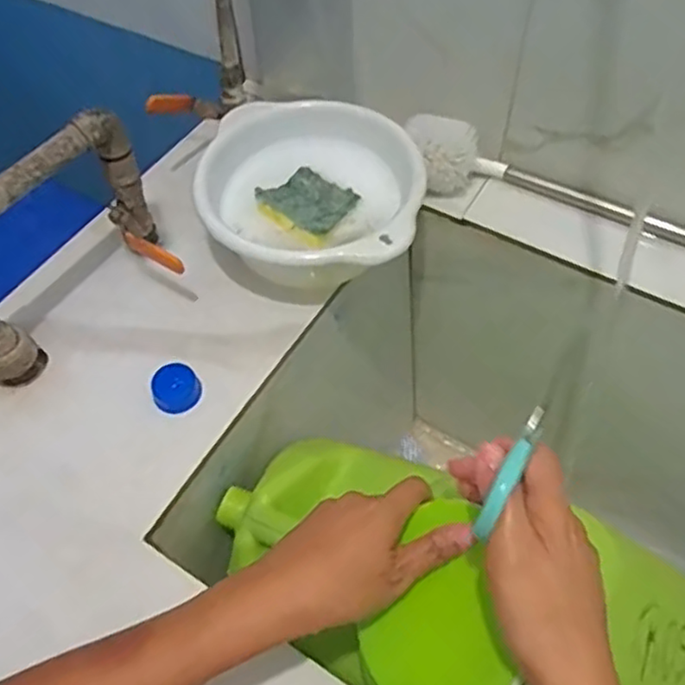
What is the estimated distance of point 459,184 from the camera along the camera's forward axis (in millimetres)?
665

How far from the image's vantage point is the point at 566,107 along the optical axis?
2.045 ft

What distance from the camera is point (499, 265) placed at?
69.8 cm

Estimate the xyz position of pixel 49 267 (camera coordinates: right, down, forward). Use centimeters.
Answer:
(-28.3, -7.3, 64.7)

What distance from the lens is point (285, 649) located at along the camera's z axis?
0.459m

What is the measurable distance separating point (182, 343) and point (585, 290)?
382 mm

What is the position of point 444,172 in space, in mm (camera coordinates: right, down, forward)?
(98, -164, 655)

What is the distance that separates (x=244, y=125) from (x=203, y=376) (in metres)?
0.245

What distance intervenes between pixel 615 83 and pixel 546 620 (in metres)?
0.459

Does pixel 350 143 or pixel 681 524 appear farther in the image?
pixel 681 524

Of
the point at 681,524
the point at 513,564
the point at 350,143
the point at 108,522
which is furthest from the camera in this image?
the point at 681,524

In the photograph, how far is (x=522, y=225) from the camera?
0.666m

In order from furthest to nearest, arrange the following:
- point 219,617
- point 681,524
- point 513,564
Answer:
point 681,524 → point 219,617 → point 513,564

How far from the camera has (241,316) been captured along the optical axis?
0.617 m

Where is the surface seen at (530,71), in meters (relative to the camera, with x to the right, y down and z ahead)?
(0.169, -0.244, 0.611)

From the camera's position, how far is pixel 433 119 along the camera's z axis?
650mm

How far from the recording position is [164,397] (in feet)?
1.821

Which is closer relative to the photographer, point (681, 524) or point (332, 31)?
point (332, 31)

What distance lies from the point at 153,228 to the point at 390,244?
0.784ft

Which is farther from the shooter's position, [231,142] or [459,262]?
[459,262]

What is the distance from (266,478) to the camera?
55.5 centimetres

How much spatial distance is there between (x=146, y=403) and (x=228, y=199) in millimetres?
207

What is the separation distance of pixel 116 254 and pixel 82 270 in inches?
1.40
